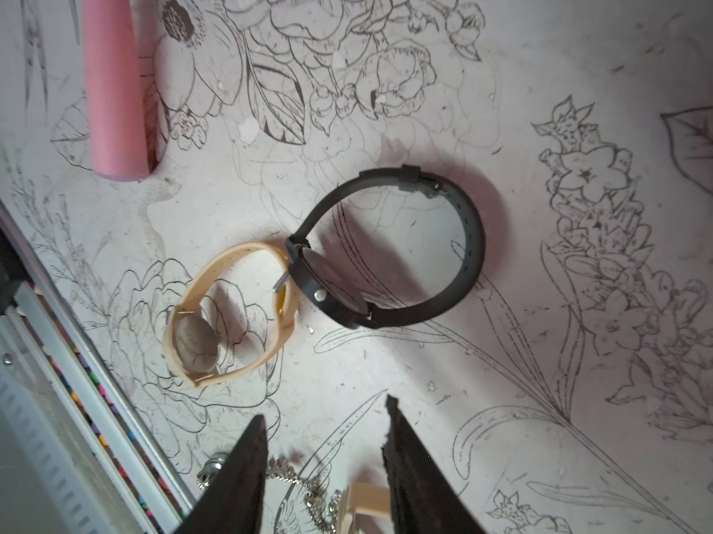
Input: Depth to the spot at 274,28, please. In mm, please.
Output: approximately 135 mm
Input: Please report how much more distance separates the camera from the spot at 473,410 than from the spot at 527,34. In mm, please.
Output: approximately 26 mm
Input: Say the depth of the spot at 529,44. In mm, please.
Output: approximately 116 mm
